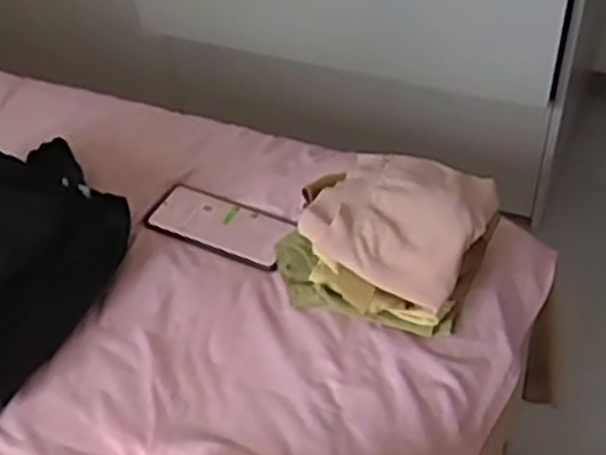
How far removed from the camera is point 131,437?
27.65 inches

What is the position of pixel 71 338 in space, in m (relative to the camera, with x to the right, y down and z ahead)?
(-0.222, 0.108, 0.797)

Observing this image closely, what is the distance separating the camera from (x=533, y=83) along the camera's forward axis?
142.8 cm

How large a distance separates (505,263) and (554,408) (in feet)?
1.09

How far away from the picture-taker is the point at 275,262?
87.3 centimetres

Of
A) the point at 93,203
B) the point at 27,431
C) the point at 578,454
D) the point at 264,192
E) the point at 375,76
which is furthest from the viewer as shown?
the point at 375,76

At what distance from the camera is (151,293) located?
0.83m

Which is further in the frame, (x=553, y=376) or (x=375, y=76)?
(x=375, y=76)

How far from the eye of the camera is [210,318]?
82.0cm

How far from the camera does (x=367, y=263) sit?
0.75 metres

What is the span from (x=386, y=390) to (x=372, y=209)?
0.17 meters

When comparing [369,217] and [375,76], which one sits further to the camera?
[375,76]

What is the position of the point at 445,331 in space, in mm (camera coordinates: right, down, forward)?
(138, 101, 780)

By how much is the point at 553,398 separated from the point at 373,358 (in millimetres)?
454

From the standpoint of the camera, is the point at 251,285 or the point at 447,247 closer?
the point at 447,247

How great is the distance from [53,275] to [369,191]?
30.9cm

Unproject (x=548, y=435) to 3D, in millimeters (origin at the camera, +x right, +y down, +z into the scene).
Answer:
(337, 284, 1087)

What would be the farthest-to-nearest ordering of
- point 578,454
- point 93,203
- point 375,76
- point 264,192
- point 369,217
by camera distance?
point 375,76, point 578,454, point 264,192, point 93,203, point 369,217

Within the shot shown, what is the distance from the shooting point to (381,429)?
69.9cm

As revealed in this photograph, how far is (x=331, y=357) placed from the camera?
2.494 ft

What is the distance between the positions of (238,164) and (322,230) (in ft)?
0.85

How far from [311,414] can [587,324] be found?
1.976 feet

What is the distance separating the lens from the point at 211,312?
2.710 ft
